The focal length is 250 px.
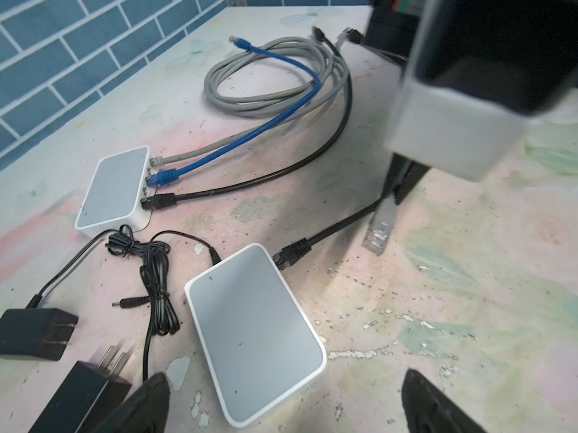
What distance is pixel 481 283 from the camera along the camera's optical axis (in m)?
0.18

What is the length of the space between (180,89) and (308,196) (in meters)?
0.34

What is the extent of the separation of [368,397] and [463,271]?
0.11 metres

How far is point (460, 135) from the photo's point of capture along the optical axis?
6.6cm

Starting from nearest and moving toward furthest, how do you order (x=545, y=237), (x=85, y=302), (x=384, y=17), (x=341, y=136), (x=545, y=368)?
(x=384, y=17) < (x=545, y=368) < (x=545, y=237) < (x=85, y=302) < (x=341, y=136)

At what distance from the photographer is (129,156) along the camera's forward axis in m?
0.30

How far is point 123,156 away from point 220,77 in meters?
0.21

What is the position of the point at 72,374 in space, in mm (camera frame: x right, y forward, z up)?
(-152, 165, -103)

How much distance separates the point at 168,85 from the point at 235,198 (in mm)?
319

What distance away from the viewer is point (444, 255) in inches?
7.86

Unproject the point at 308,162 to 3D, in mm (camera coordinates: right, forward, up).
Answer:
(21, 286, 54)

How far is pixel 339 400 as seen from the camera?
0.15 m

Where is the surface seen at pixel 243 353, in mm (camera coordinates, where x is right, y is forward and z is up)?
(-30, 158, -83)

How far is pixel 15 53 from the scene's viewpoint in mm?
399

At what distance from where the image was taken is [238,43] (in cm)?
44.9

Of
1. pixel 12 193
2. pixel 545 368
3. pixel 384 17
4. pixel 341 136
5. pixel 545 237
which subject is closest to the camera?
pixel 384 17

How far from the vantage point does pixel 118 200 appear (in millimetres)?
266

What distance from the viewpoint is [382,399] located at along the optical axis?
0.15 meters

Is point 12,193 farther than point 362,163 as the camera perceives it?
Yes

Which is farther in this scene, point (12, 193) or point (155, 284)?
point (12, 193)

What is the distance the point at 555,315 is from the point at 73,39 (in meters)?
0.71

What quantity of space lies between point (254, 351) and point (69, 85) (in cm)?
57.0

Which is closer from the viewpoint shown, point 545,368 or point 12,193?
point 545,368
